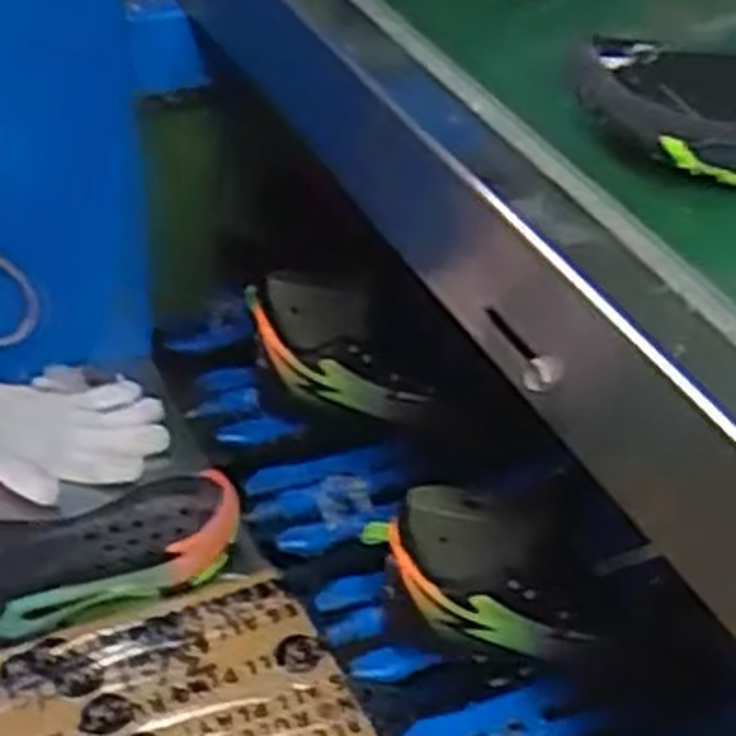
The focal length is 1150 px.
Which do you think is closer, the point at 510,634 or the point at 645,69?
the point at 645,69

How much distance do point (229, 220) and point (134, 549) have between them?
1.288ft

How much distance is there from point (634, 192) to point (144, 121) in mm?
495

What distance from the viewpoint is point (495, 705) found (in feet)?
2.593

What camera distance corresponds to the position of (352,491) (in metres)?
0.960

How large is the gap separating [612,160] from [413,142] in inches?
4.04

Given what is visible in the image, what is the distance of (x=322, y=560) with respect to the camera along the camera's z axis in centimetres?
90.8

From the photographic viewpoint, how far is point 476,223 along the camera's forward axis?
56.2 cm

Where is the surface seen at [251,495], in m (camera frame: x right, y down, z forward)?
(-0.096, 0.106, 0.943)

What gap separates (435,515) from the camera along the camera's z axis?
2.538 ft

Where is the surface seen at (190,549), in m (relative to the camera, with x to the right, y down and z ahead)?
(-0.126, 0.130, 0.810)

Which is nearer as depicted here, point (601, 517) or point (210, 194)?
point (601, 517)

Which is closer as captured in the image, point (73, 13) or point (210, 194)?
point (73, 13)

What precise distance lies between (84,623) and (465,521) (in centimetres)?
27.4

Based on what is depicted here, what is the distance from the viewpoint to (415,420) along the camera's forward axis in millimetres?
978

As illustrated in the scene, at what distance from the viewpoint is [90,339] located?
105.5 centimetres

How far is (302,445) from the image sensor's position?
3.325 feet

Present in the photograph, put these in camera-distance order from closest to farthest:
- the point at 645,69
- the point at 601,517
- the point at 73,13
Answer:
1. the point at 645,69
2. the point at 601,517
3. the point at 73,13

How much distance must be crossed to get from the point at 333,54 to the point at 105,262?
1.409 ft

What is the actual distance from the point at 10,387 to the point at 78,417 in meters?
0.064

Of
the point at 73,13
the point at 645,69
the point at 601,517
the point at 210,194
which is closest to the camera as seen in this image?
the point at 645,69

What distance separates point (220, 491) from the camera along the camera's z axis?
2.798 ft

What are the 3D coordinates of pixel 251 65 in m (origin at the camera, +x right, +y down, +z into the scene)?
(-0.078, -0.202, 0.805)
